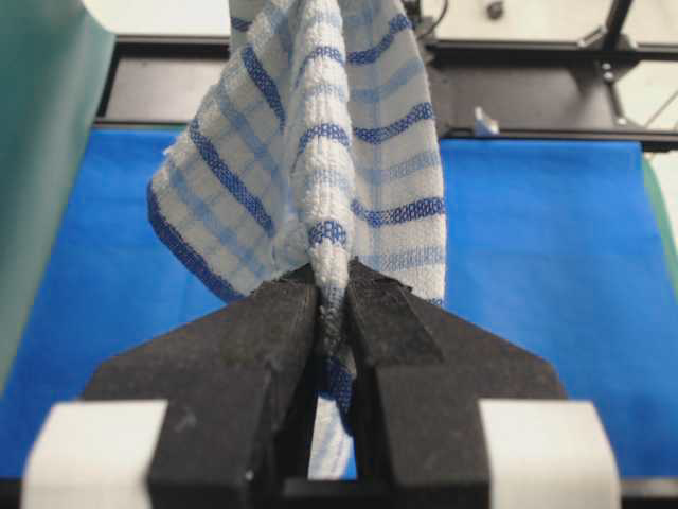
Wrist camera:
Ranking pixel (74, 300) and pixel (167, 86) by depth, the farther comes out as pixel (167, 86).
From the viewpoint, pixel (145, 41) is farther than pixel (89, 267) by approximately seventeen centimetres.
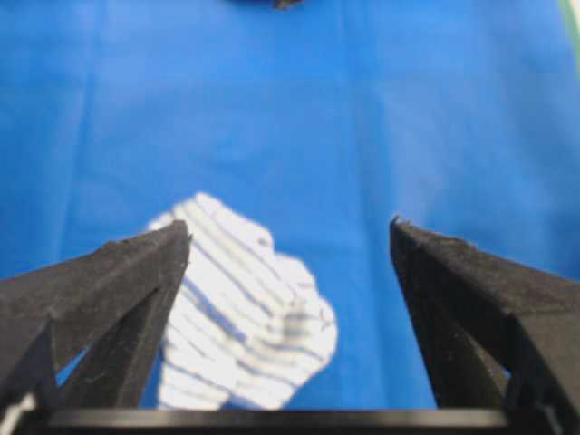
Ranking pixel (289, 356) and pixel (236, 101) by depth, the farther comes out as pixel (236, 101).
